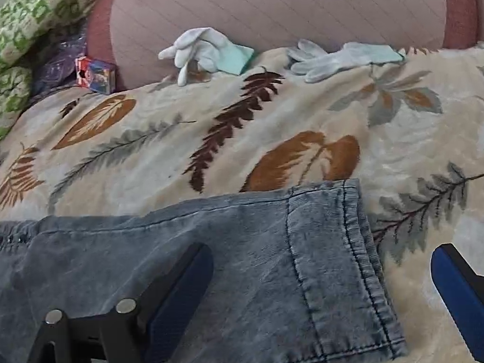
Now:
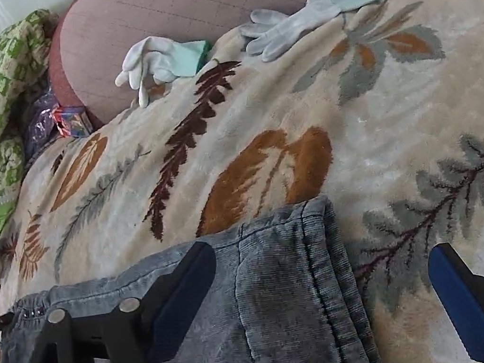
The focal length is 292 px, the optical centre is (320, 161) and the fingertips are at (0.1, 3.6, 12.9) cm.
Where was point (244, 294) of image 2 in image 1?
[296, 231]
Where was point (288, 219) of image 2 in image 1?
[333, 187]
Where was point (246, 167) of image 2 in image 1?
[290, 152]
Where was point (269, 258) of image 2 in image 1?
[319, 209]
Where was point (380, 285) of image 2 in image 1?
[389, 243]
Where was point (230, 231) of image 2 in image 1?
[278, 191]
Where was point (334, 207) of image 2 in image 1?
[359, 189]
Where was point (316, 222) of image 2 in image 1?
[354, 192]
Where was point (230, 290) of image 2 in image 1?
[281, 230]
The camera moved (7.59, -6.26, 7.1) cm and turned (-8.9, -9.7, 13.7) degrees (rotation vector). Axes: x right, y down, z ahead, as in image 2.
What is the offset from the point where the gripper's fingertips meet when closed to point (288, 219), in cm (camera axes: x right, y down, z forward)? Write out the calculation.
Same point in image 1: (333, 187)
Lens distortion: small
Without the rotation = (333, 187) rotated by (8.9, 9.7, -13.7) degrees = (383, 132)
Parallax in x = 383 - 288 = 95 px
Pixels from centre = 383 - 320 = 63 px
Depth = (focal length * move right - pixels from centre * move ahead) / parallax = (292 * 7.59 - 63 * 7.1) / 95 = (2216.28 - 447.3) / 95 = 1768.98 / 95 = 18.6 cm
Right of the camera = (x - centre x) * depth / focal length = (288 - 320) * 18.6 / 292 = -2.0 cm
Down from the camera = (y - centre y) * depth / focal length = (219 - 161) * 18.6 / 292 = 3.7 cm
Offset = (right, down, depth) - fingertips = (-2.0, 3.7, 18.6) - (0.1, 3.6, 12.9) = (-2.1, 0.1, 5.7) cm
Between the fingers? no
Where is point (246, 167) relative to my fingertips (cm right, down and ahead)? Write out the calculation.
Same point in image 1: (290, 152)
Lens distortion: small
Without the rotation = (290, 152) rotated by (8.9, 9.7, -13.7) degrees = (332, 108)
Parallax in x = 332 - 246 = 86 px
Pixels from centre = 332 - 320 = 12 px
Depth = (focal length * move right - pixels from centre * move ahead) / parallax = (292 * 7.59 - 12 * 7.1) / 86 = (2216.28 - 85.2) / 86 = 2131.08 / 86 = 24.8 cm
Right of the camera = (x - centre x) * depth / focal length = (246 - 320) * 24.8 / 292 = -6.3 cm
Down from the camera = (y - centre y) * depth / focal length = (167 - 161) * 24.8 / 292 = 0.5 cm
Offset = (right, down, depth) - fingertips = (-6.3, 0.5, 24.8) - (0.1, 3.6, 12.9) = (-6.4, -3.1, 11.9) cm
Between the fingers? no
